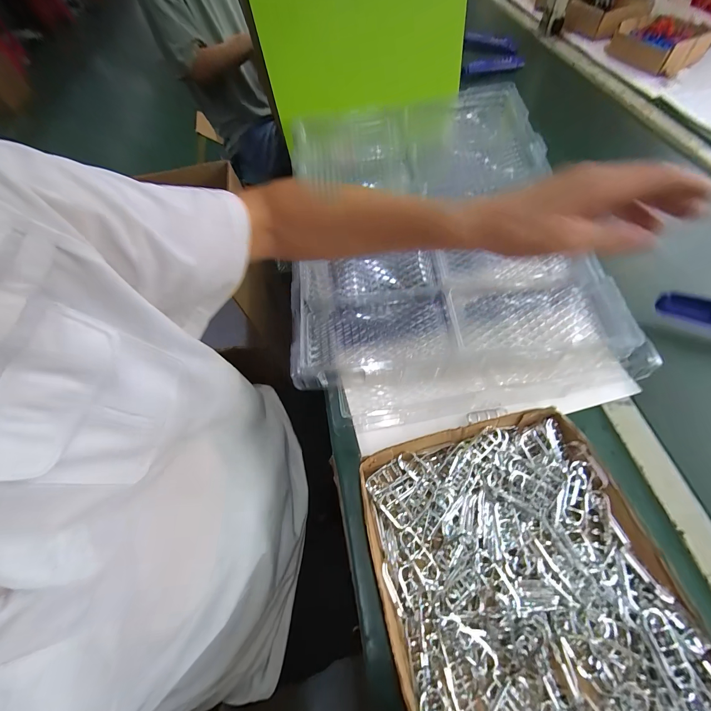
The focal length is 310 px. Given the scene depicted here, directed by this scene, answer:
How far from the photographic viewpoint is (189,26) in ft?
3.03

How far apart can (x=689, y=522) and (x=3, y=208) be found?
0.63 m

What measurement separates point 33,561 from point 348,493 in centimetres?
26.9

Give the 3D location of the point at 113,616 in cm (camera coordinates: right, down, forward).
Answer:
(-18.5, 19.9, 24.0)

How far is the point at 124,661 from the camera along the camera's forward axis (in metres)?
0.23

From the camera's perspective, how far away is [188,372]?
0.31m

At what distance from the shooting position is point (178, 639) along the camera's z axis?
0.27m

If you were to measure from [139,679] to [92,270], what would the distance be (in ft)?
1.00

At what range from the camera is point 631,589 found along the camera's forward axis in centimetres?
29.4

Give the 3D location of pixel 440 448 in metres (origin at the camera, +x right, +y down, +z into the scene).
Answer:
(0.102, 0.111, 0.376)

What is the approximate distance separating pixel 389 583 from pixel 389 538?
0.04 meters

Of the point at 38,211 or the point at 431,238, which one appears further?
the point at 431,238

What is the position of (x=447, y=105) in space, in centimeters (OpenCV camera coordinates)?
(17.3, -47.4, 59.5)

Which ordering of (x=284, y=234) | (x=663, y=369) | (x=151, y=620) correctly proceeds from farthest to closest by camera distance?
(x=663, y=369)
(x=284, y=234)
(x=151, y=620)

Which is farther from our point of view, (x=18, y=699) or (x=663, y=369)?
(x=663, y=369)

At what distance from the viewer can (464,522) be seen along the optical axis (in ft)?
1.09

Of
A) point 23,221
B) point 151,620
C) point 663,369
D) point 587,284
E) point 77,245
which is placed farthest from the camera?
point 663,369

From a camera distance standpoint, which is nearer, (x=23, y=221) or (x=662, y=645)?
(x=23, y=221)

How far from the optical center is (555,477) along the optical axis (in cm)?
33.7

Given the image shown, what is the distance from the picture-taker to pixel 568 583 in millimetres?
302

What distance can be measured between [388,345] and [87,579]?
1.158 feet

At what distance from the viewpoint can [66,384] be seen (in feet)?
0.72

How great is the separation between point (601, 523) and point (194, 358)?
1.477ft
